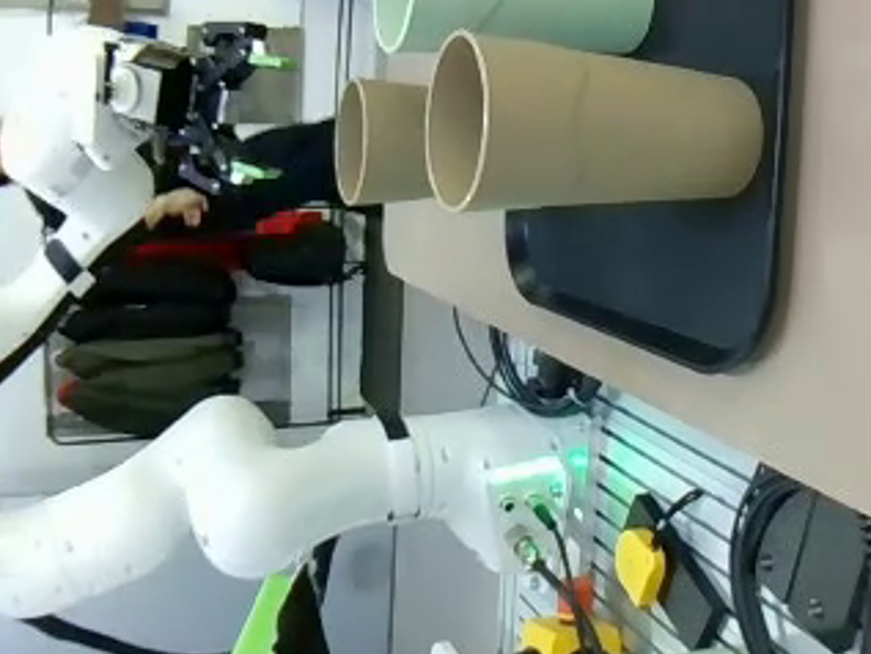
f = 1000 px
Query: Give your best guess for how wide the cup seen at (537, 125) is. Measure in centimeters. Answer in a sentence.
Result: Side to side, the width of the cup seen at (537, 125) is about 7.0 centimeters.
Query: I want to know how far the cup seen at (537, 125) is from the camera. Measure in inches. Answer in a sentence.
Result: Seen from the camera, the cup seen at (537, 125) lies at a depth of 17.2 inches.
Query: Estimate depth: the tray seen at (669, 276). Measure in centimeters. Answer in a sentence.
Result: Measured from the camera, the tray seen at (669, 276) is 59.1 centimeters away.
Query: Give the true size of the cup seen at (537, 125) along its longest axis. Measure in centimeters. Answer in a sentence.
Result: The actual length of the cup seen at (537, 125) is close to 17.2 centimeters.
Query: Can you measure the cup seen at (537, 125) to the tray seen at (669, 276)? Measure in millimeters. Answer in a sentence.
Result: Measured point to point, the cup seen at (537, 125) and the tray seen at (669, 276) are 183 millimeters apart.
